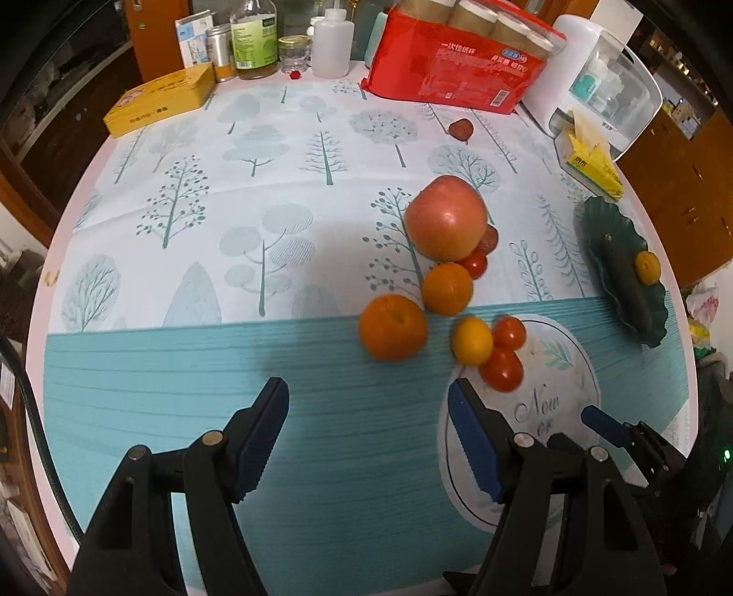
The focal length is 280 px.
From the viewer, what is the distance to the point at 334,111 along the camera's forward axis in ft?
0.983

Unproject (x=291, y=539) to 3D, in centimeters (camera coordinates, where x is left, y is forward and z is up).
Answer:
(5.3, 14.8, -16.4)

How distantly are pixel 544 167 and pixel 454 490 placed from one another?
0.447 m

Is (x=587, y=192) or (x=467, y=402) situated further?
(x=587, y=192)

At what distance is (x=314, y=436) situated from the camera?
17.8cm

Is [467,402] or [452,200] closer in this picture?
[467,402]

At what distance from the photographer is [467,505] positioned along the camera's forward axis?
172mm

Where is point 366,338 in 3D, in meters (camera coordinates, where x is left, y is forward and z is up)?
(-0.001, 0.181, -0.018)

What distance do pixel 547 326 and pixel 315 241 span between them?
231 millimetres

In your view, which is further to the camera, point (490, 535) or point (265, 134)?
point (265, 134)

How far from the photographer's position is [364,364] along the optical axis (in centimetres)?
20.0

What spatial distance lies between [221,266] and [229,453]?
18.1 cm

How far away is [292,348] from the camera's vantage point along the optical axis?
19.7cm

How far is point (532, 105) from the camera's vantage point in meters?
0.371

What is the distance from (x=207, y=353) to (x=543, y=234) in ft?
1.186

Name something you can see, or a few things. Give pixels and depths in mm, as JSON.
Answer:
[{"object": "tablecloth", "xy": [183, 390], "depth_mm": 173}, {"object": "apple", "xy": [445, 218], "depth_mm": 189}]

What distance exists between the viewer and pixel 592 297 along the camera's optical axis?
25.9 centimetres

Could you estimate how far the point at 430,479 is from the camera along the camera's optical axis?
17.7 cm
